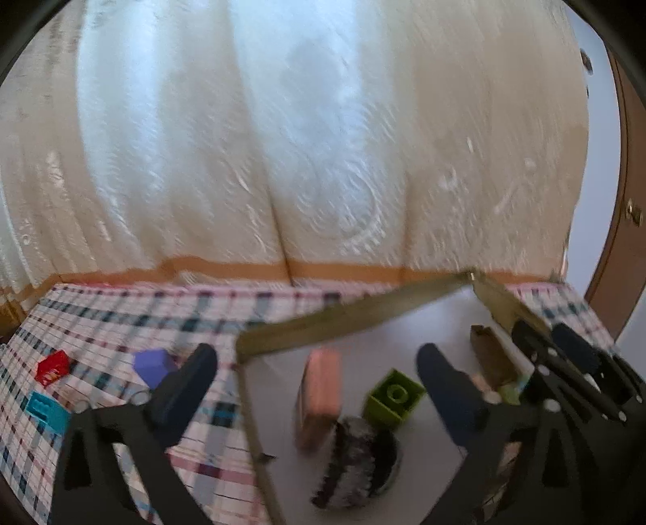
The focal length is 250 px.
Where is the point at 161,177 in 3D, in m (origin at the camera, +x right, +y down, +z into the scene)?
(-0.214, -0.137, 0.273)

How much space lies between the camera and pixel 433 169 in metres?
0.23

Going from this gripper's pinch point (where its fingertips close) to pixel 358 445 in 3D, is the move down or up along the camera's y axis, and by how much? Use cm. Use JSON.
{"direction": "down", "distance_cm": 7.2}

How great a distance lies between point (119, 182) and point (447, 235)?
44.1 centimetres

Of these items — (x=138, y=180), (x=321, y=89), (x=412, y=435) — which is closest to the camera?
(x=412, y=435)

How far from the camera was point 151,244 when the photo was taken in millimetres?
312

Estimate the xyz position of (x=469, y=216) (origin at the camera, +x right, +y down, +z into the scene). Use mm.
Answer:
(187, -73, 253)

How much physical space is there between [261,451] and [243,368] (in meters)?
0.08

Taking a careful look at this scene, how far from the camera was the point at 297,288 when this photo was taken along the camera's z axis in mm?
320

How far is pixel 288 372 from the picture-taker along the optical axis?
0.679 ft

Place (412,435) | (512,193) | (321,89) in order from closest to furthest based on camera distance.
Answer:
1. (412,435)
2. (321,89)
3. (512,193)

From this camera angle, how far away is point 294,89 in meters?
0.20

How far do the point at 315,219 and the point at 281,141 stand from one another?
99 millimetres

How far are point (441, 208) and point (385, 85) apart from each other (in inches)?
6.05

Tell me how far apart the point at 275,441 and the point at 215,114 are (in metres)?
0.30

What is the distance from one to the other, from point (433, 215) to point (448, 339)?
143 millimetres

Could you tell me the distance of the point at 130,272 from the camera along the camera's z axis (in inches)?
13.02

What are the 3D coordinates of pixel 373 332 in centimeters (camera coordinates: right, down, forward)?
(5.9, 5.8, 24.8)

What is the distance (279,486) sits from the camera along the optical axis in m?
0.12

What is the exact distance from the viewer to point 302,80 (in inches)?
7.35

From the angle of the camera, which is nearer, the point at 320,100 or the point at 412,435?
the point at 412,435

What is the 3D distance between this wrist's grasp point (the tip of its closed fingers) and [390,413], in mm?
71

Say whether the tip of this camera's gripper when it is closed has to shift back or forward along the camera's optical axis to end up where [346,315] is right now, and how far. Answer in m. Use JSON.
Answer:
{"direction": "forward", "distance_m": 0.100}

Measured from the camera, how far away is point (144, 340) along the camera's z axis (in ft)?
0.81

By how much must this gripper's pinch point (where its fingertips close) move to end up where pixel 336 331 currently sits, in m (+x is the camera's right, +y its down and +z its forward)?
(0.020, 0.019, 0.106)

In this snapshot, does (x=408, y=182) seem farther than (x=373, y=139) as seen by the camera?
Yes
